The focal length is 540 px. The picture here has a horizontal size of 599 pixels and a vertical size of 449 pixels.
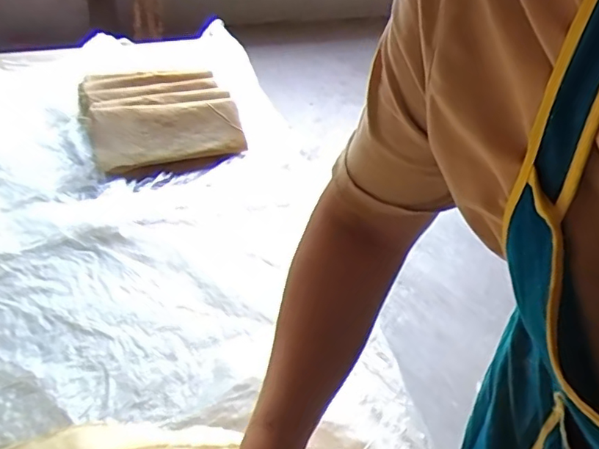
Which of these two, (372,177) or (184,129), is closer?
(372,177)

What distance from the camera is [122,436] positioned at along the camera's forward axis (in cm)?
55.7

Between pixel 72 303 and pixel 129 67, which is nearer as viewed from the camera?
pixel 72 303

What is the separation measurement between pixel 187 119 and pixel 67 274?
0.366 meters

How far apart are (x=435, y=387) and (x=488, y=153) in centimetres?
132.1

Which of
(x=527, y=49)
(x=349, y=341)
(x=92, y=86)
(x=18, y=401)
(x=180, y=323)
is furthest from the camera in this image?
(x=92, y=86)

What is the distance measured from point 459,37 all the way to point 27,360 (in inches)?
23.50

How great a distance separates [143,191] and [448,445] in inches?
39.55

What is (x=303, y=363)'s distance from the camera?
0.404 metres

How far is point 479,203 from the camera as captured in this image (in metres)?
0.306

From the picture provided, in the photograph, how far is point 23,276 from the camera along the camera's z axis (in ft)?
2.410

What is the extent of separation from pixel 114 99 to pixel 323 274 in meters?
0.761

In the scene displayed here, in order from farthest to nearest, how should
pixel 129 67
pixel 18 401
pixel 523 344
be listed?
pixel 129 67, pixel 18 401, pixel 523 344

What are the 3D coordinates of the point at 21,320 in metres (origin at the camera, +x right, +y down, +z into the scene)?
(-0.349, 0.120, 0.678)

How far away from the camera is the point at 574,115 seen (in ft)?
0.759

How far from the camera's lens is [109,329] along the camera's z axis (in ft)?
2.196

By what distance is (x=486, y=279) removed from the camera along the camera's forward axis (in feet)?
5.940

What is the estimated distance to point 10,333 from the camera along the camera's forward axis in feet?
2.173

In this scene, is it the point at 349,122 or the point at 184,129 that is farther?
the point at 349,122

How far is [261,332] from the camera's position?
2.151ft

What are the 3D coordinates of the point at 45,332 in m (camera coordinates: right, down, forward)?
(-0.314, 0.134, 0.668)

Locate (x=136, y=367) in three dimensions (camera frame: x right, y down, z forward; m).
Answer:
(-0.190, 0.167, 0.631)

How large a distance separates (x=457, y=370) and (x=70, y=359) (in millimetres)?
1159
